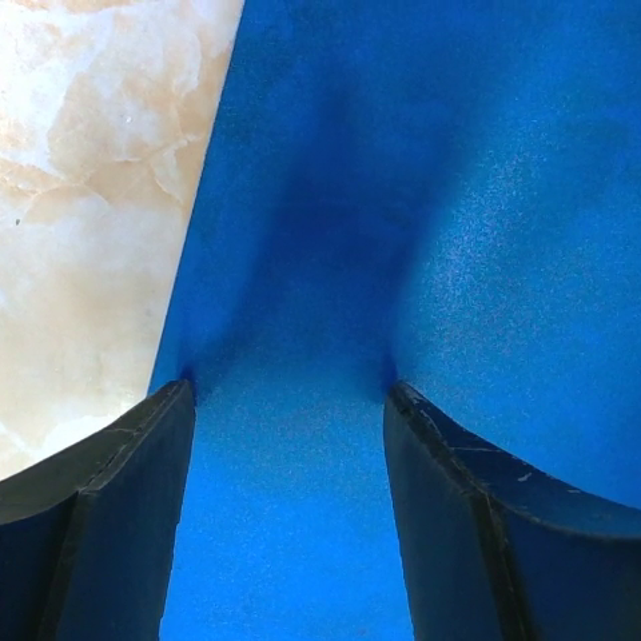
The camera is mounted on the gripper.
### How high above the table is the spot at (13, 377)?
0.0 in.

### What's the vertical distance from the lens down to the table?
4.9 in.

